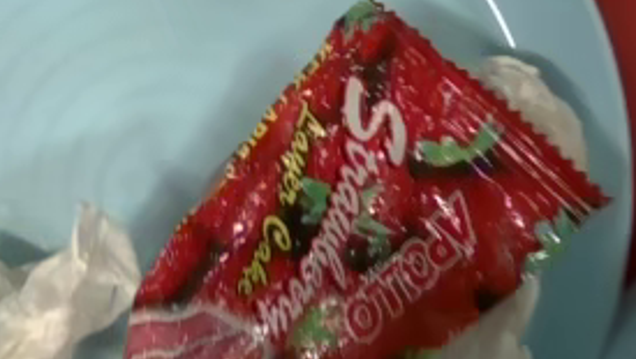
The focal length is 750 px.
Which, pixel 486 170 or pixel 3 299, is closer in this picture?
pixel 486 170

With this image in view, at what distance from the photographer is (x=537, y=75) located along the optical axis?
150mm

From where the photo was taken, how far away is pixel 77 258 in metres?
0.146

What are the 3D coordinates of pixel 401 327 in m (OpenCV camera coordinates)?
(0.014, 0.026, 0.132)

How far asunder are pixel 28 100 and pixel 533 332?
0.385ft

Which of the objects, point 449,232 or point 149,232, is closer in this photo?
point 449,232

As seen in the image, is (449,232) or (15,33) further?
(15,33)

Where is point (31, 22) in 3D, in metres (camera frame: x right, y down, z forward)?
(-0.061, -0.033, 0.157)

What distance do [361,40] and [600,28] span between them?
0.049 m

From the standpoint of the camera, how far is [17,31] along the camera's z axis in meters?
0.157

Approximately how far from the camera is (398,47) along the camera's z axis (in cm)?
12.9

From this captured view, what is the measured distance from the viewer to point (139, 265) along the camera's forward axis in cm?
16.2

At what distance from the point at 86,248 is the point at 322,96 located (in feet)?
0.184

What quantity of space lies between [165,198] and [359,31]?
0.059m

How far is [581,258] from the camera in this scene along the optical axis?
0.504 ft

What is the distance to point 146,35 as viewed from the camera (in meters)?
0.159

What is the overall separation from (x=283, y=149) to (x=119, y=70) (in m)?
0.048

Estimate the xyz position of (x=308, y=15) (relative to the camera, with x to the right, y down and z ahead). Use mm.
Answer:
(-2, -35, 161)

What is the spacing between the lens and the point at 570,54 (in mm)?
149

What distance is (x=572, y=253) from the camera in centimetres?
15.5
